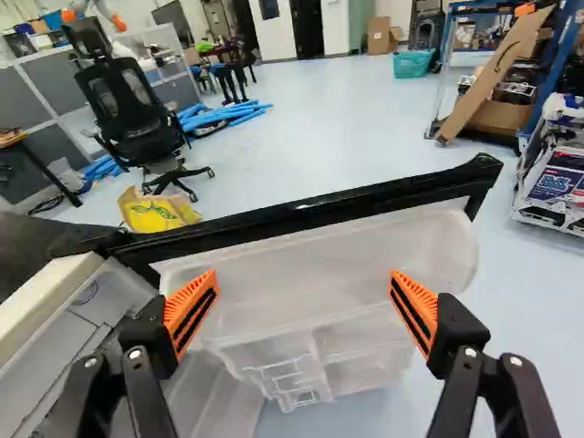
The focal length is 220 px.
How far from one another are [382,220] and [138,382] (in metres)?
0.249

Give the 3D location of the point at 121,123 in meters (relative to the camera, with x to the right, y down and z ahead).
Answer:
(-1.167, -0.680, 1.399)

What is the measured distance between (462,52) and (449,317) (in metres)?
4.753

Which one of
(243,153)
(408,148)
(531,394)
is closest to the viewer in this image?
(531,394)

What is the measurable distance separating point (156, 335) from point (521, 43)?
2.183 metres

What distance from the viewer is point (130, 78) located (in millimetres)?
1339

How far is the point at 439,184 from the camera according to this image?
241 mm

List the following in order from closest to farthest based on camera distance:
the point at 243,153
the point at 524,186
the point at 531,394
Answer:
the point at 531,394 → the point at 524,186 → the point at 243,153

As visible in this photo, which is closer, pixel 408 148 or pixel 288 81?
pixel 408 148

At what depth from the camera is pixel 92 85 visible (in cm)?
124.1

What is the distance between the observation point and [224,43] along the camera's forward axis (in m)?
4.512

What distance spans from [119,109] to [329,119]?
2026 millimetres

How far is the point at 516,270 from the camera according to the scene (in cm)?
97.2

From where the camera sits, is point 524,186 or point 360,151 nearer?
point 524,186

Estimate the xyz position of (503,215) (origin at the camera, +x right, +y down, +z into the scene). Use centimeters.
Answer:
(113.4, -6.8, 120.4)

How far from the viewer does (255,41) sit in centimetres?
696.8

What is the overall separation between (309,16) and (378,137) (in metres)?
5.800

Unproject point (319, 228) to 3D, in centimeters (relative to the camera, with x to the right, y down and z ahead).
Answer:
(2.2, 0.1, 25.8)

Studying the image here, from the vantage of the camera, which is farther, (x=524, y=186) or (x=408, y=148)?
(x=408, y=148)

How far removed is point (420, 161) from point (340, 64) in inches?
182.00

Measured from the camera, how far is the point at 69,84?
2.063 m

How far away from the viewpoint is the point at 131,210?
1.384 meters

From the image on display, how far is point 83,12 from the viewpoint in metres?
2.162
